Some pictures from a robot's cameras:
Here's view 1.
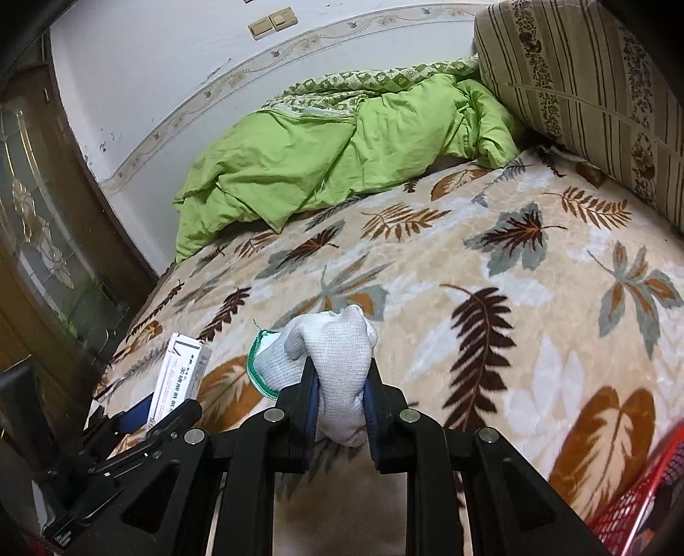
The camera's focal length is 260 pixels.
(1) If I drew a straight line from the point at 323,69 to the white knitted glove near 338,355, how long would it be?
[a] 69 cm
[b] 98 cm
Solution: [b]
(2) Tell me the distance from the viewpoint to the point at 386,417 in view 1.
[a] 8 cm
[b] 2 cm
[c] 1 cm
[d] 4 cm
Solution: [a]
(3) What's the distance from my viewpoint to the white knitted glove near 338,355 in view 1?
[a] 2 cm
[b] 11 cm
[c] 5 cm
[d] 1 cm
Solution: [b]
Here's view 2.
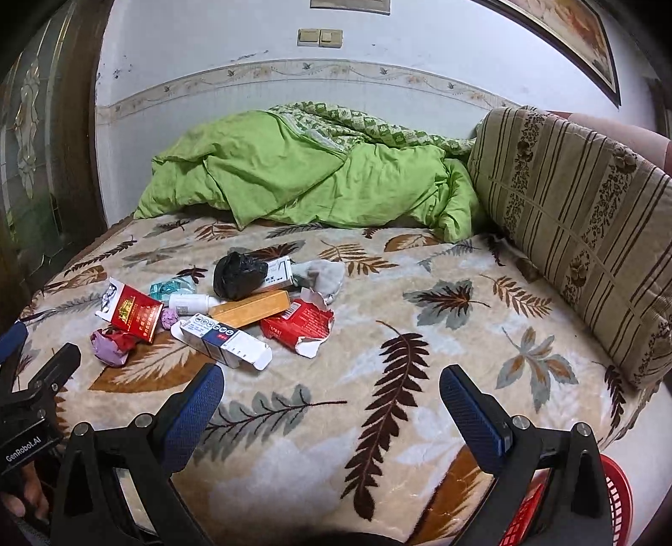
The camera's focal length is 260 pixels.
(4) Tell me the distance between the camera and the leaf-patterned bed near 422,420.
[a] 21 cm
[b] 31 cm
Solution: [a]
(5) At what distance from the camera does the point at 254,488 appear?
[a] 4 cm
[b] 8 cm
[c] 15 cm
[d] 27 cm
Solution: [c]
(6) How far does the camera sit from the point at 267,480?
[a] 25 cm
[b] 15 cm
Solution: [b]
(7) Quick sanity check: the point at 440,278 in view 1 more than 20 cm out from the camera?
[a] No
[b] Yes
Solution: [b]
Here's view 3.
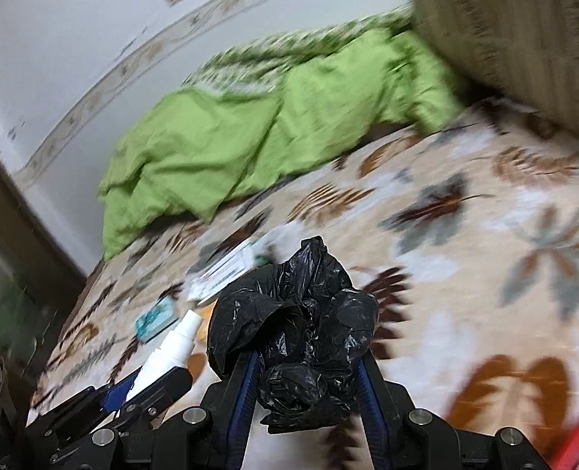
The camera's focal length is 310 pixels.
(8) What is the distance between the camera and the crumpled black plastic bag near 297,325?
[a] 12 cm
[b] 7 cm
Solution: [a]
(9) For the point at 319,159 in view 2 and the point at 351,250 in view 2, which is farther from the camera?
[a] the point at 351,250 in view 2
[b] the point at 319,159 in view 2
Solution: [b]
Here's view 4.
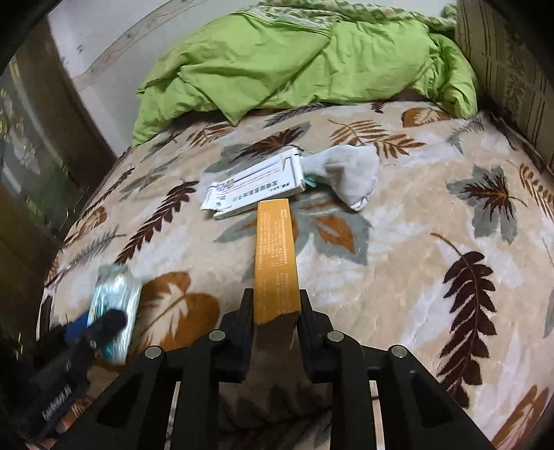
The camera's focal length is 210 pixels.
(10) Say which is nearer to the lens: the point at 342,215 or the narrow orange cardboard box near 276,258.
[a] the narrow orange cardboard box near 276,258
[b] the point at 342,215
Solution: [a]
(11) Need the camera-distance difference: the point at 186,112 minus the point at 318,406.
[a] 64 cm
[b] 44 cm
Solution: [b]
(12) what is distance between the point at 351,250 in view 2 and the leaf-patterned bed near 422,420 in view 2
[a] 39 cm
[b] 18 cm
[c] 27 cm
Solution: [a]
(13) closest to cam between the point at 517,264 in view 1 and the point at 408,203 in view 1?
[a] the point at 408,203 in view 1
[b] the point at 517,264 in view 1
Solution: [b]
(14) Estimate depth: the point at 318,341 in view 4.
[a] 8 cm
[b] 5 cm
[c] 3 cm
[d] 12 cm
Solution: [a]
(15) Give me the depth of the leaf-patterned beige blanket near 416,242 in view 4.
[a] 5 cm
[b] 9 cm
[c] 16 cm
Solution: [c]
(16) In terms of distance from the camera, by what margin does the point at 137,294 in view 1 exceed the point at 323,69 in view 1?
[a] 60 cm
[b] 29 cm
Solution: [b]
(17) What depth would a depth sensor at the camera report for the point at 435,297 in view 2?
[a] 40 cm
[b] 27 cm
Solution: [a]
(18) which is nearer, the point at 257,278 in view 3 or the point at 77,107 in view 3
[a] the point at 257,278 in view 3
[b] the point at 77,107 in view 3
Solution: [a]
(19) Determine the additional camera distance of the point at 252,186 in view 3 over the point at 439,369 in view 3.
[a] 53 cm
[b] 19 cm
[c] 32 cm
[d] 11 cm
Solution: [a]
